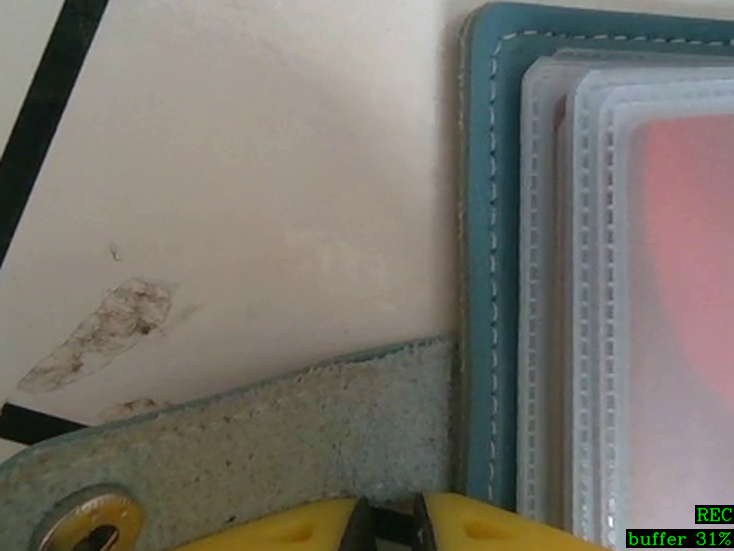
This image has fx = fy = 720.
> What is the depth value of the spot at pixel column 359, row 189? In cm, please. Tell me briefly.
I'd estimate 8.6cm.
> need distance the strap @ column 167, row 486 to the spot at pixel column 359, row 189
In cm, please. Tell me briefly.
Looks like 4.0cm.
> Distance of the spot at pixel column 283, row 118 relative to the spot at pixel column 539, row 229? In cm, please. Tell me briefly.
Somewhere around 3.3cm.
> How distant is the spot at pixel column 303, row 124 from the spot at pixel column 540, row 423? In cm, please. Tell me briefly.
4.6cm or so.
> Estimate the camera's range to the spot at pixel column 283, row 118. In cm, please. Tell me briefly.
I'd say 8.2cm.
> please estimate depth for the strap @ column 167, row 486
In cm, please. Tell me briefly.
Roughly 8.1cm from the viewpoint.
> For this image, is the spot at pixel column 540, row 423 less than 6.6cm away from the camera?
No.
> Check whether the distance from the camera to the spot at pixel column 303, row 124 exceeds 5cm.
Yes.
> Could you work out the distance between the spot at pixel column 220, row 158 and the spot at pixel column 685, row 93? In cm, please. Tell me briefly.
They're about 5.4cm apart.
